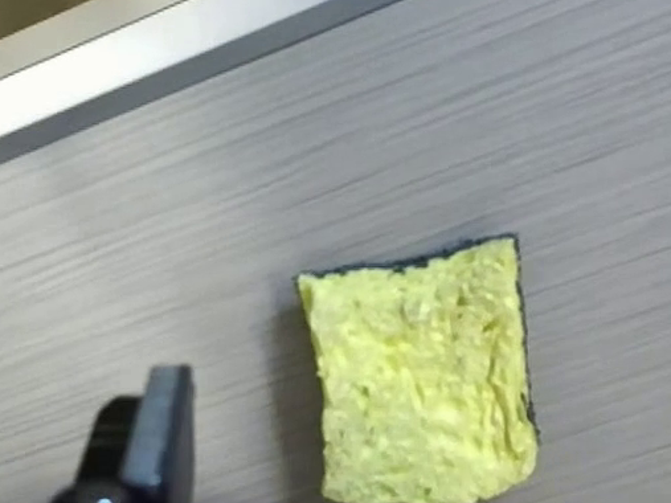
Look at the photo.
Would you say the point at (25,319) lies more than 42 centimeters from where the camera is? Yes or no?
no
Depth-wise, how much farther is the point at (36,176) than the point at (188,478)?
approx. 9.2 centimeters
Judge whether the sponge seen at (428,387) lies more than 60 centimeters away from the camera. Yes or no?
no
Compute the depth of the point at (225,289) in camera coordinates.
approx. 24.0 centimeters
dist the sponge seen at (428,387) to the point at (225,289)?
approx. 5.5 centimeters
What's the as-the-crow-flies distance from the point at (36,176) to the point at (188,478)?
approx. 11.6 centimeters
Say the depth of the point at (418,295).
approx. 22.8 centimeters
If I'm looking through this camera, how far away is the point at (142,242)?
approx. 23.4 centimeters
